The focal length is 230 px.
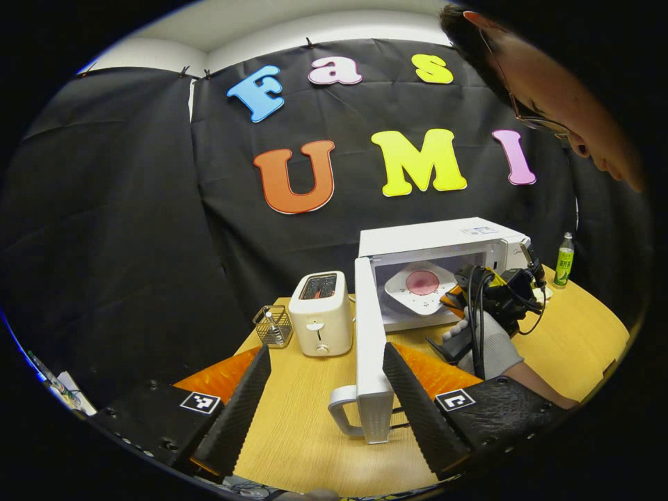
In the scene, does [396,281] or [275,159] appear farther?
[275,159]

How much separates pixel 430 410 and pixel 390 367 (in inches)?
2.55

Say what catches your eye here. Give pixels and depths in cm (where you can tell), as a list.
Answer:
- microwave door (367, 348): 18.5 cm
- wooden worktop (305, 431)
- microwave oven (438, 243): 43.2 cm
- small wire basket (273, 325)
- white toaster (321, 313): 43.2 cm
- white plate (420, 287)

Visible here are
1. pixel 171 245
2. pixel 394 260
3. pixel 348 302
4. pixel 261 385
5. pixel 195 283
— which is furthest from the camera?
pixel 195 283

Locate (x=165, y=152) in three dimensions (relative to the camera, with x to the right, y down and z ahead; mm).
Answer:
(-654, -436, 597)

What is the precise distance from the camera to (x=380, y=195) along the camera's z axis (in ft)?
2.56

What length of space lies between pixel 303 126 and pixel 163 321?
98.5cm

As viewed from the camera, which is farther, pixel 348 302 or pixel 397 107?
pixel 397 107

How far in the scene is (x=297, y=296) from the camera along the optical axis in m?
0.49

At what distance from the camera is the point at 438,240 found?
0.46 m

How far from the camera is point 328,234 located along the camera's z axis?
2.665 ft

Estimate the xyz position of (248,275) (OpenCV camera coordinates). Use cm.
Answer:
(-35.8, 11.6, 87.2)

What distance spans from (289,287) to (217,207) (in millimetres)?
474

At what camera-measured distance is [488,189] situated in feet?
2.30

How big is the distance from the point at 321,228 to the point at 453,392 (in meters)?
0.77

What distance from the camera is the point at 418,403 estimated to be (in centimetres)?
7.3

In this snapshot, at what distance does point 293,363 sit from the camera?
46.1 cm

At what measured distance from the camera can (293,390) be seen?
0.37 m
